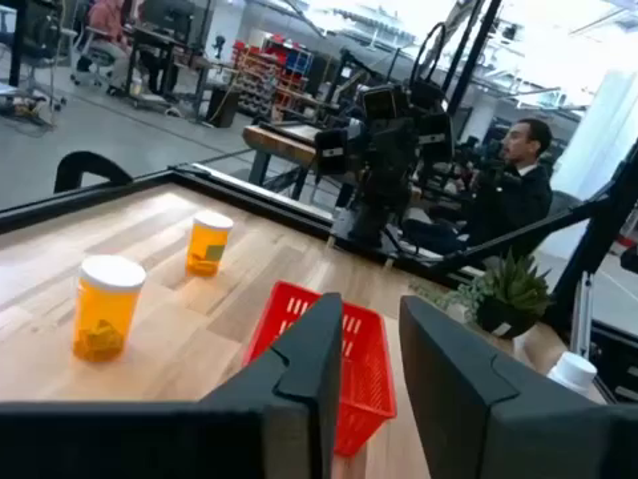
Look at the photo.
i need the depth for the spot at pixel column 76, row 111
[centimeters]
Roughly 425 cm.

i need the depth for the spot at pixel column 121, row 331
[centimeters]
Roughly 34 cm.

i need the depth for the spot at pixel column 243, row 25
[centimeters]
Roughly 428 cm.

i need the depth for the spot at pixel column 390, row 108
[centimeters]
Roughly 59 cm.

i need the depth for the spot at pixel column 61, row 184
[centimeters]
Roughly 64 cm.

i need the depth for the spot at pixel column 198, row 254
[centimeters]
Roughly 51 cm.

